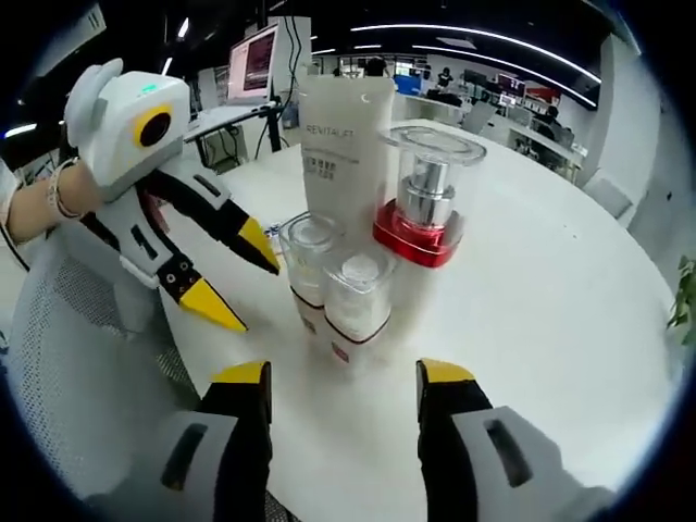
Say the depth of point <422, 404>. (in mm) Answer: I'd say 77 mm.
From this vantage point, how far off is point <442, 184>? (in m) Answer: Estimated at 0.08 m.
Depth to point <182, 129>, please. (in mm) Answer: Approximately 105 mm.
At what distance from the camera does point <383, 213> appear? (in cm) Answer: Point <383, 213> sits about 10 cm away.
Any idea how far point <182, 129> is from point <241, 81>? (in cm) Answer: That's roughly 65 cm.
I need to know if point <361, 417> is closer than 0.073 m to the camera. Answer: No.
